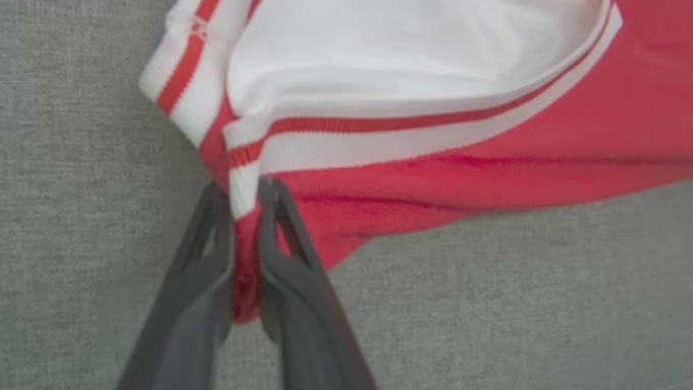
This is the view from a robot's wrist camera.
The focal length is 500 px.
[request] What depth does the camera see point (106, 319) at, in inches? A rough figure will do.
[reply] Approx. 5 in
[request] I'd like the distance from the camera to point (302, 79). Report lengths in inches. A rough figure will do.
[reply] Approx. 5 in
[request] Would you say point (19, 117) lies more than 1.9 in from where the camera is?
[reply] Yep
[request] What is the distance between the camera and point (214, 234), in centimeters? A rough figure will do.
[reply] Approx. 9 cm
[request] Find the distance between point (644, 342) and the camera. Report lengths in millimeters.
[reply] Approx. 209 mm
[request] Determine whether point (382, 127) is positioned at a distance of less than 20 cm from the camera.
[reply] Yep
